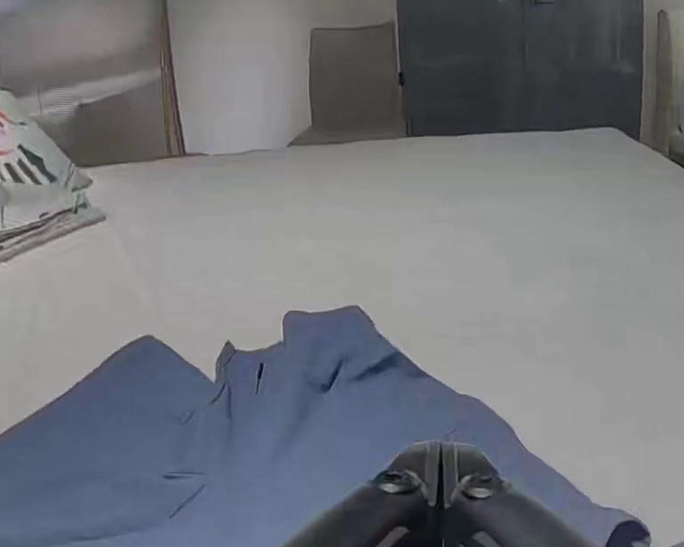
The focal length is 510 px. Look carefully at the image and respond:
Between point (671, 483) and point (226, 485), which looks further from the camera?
point (226, 485)

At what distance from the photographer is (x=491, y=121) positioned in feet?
8.883

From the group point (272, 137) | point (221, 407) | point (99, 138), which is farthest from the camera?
point (272, 137)

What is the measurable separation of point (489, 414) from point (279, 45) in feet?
8.977

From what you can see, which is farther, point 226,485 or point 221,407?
point 221,407

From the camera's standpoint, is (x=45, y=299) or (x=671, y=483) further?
(x=45, y=299)

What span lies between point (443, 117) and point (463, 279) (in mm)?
2396

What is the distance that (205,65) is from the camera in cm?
277.1

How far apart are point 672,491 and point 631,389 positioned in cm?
10.8

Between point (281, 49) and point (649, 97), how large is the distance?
219.7 cm

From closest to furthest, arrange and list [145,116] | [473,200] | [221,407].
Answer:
1. [221,407]
2. [473,200]
3. [145,116]

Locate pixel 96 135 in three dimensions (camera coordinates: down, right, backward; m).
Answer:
(-0.598, -1.161, -2.143)

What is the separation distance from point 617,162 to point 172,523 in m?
0.981

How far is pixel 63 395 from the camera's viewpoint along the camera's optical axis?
1.452 feet

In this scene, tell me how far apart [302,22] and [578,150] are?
2078mm

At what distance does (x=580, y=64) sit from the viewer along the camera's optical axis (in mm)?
2468

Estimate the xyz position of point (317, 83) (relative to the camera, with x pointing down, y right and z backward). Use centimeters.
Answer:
(-78.0, -12.2, -200.1)

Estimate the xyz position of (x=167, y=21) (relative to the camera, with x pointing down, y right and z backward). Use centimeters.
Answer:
(-145.0, -111.1, -270.2)

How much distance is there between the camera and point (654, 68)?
7.821ft

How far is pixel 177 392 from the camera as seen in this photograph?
0.430m

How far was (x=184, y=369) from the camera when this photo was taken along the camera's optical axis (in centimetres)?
46.2

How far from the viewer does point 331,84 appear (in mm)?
1990

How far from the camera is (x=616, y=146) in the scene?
1.020 m
